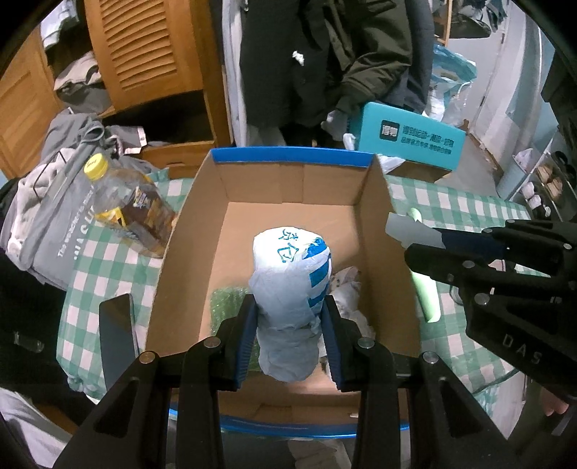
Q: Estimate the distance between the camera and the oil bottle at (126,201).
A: 20.3 cm
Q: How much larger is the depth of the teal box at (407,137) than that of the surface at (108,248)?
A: 14.2 cm
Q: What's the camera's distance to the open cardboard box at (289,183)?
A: 31.7 cm
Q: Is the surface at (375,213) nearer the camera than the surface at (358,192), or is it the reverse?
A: the surface at (375,213)
